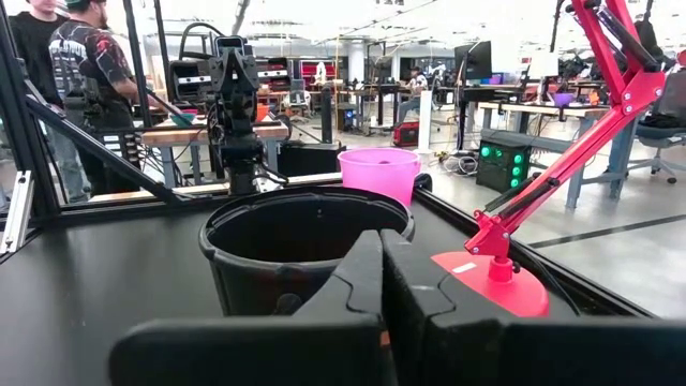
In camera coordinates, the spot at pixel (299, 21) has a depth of 461 cm.
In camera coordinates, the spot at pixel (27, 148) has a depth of 60 cm.
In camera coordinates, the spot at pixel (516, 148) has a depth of 315 cm.
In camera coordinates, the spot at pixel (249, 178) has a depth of 73 cm.
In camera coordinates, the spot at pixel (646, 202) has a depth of 302 cm.
